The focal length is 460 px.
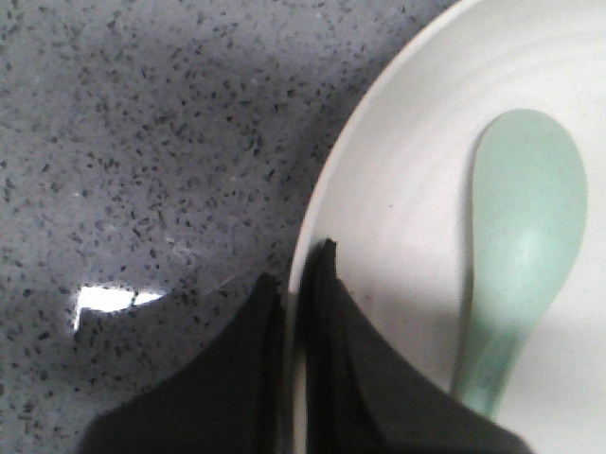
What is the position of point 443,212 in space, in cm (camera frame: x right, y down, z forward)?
(4.4, 0.2, 14.6)

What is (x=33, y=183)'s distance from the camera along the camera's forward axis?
0.136 m

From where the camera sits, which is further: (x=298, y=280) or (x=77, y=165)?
(x=77, y=165)

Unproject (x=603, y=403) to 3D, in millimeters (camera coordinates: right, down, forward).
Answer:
(97, 64, 151)

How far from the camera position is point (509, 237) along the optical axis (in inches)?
5.58

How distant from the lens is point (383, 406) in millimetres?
66

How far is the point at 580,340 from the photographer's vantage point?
5.94 inches

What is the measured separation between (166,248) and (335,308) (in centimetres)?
6.3

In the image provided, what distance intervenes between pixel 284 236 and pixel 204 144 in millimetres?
37

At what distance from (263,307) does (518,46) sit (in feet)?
0.354

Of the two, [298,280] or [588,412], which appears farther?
[588,412]

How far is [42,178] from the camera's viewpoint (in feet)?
0.446

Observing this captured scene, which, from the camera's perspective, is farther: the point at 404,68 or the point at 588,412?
the point at 588,412

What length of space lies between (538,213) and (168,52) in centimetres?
12.2

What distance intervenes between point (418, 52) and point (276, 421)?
0.318ft

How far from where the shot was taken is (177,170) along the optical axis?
140 mm

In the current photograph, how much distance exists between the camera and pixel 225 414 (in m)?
0.062

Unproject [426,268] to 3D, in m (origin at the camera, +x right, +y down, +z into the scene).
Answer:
(0.038, 0.019, 0.145)

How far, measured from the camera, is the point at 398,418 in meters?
0.063

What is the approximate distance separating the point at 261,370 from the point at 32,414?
0.303 ft

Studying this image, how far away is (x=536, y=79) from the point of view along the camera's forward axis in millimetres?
147
